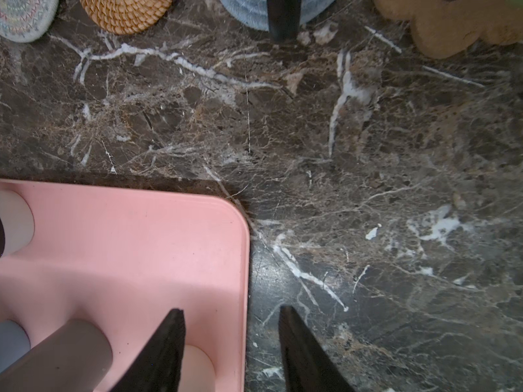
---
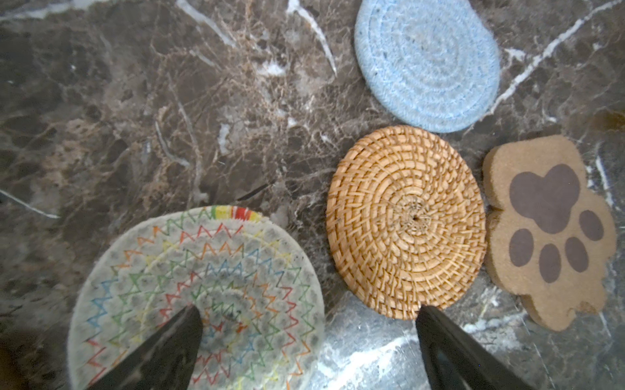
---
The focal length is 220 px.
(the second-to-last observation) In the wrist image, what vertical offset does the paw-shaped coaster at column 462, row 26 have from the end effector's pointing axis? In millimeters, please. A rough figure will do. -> 114 mm up.
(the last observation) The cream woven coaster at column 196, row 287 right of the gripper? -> No.
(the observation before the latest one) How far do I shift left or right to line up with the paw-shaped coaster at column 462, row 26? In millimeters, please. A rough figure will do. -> 147 mm to the right.
